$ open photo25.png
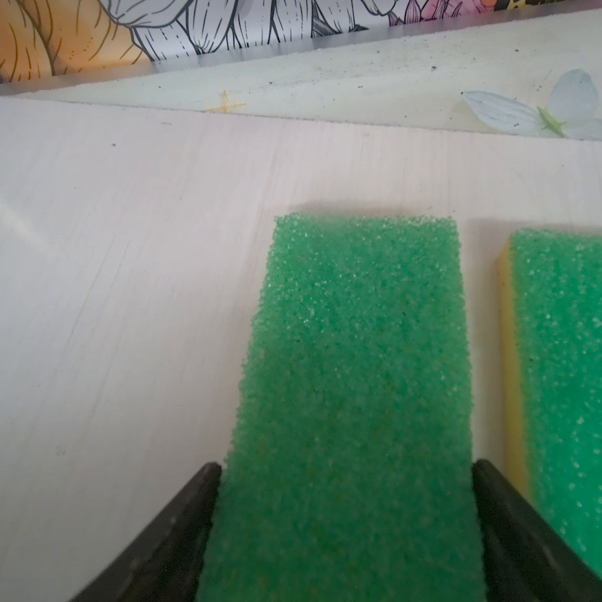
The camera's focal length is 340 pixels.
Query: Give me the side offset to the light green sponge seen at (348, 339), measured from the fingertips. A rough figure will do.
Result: Right: 1 mm
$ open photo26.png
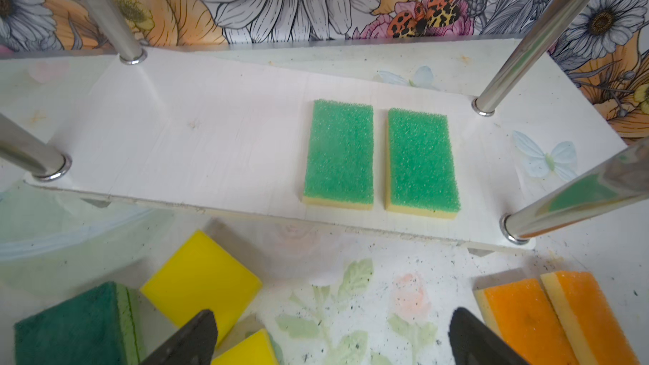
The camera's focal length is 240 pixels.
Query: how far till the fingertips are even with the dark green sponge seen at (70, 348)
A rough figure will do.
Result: 59 mm
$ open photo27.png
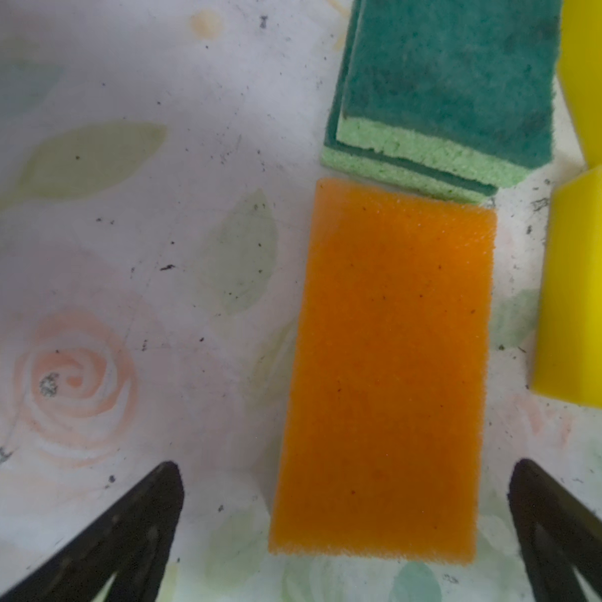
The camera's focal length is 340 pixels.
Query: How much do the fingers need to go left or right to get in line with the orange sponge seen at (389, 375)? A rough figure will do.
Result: Right: 15 mm
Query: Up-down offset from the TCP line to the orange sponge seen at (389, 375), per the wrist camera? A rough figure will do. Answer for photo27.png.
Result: Up: 12 mm
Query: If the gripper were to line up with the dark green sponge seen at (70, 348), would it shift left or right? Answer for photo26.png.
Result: Left
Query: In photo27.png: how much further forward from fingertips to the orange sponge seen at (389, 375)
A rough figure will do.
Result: 30 mm
